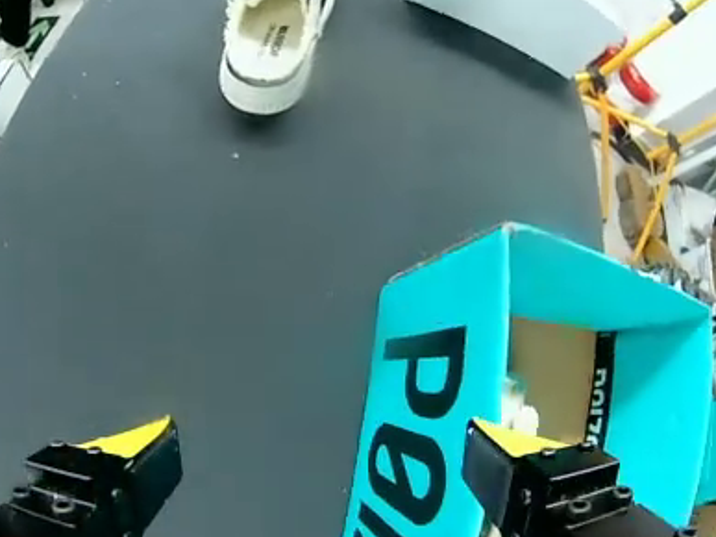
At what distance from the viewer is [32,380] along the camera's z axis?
208mm

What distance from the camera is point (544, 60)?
0.480 metres

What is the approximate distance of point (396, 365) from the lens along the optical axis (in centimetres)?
25.2

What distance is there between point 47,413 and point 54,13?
1.757 metres

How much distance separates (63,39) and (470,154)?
45.6cm

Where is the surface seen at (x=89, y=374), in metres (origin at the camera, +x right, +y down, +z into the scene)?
(-0.193, 0.075, 0.226)

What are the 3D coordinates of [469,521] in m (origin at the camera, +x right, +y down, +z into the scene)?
(0.050, 0.107, 0.138)

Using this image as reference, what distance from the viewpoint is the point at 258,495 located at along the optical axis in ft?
0.803

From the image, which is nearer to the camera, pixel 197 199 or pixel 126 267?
pixel 126 267

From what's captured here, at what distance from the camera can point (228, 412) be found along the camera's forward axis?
0.254 meters

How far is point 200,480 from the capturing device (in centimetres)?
23.4

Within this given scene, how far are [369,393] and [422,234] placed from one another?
14.4 centimetres

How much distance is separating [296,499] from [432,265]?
0.643 ft

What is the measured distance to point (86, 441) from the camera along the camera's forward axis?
212mm

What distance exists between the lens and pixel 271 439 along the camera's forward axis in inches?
10.18

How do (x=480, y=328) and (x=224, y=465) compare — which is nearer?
(x=480, y=328)

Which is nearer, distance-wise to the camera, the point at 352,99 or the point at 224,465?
the point at 224,465

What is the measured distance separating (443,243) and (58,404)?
34.5cm

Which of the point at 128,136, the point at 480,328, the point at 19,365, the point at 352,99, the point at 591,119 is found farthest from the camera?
the point at 591,119

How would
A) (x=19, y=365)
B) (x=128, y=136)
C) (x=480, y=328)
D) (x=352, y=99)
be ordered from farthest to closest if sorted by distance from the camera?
(x=352, y=99) → (x=128, y=136) → (x=19, y=365) → (x=480, y=328)

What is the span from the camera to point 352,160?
0.335 meters

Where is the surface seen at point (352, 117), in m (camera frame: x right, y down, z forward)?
(-0.003, -0.141, 0.347)

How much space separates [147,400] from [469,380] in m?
0.216
